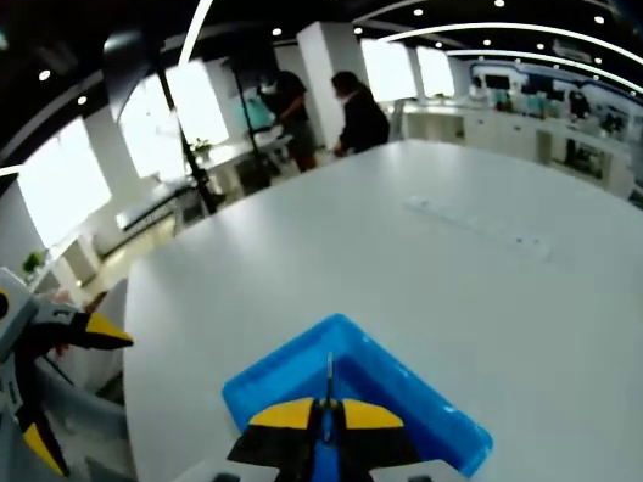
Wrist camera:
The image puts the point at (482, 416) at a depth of 14.5 cm.
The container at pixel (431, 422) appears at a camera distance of 14.1 cm.
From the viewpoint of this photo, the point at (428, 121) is 268.8 cm away.
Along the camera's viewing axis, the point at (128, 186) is 312.7 cm out.
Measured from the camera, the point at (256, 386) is 18.6 cm away.
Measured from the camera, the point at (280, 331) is 28.3 cm away.
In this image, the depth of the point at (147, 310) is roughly 37.9 cm.
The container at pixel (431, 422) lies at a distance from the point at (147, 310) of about 46.3 cm.
